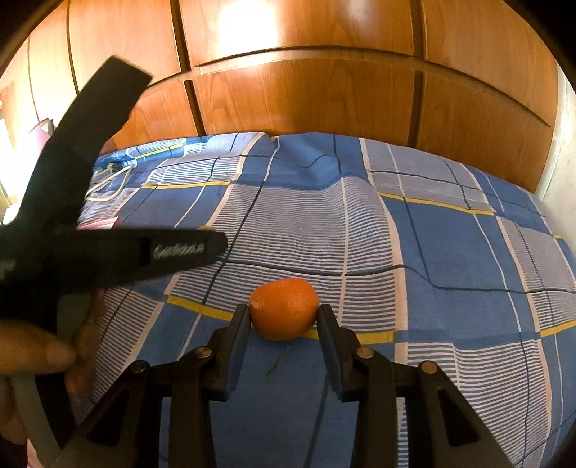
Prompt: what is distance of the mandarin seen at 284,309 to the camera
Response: ~11.1 cm

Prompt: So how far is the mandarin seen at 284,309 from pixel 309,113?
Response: ~32.0 cm

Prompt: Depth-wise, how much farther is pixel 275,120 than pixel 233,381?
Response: ~25.2 cm

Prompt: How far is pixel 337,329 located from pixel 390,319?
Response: ~4.4 cm

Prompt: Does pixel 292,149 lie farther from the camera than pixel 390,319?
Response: Yes

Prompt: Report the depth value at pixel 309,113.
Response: ~30.6 cm

